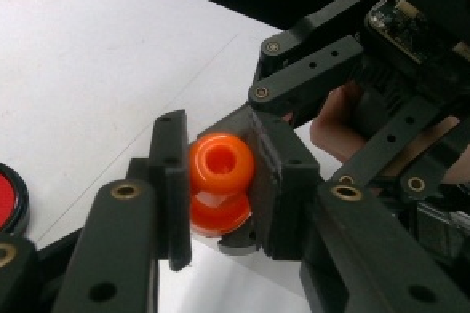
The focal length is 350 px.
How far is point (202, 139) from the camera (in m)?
0.104
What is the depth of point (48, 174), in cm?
21.7
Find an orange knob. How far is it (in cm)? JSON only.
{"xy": [219, 154], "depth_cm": 10.2}
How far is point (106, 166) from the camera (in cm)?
23.3
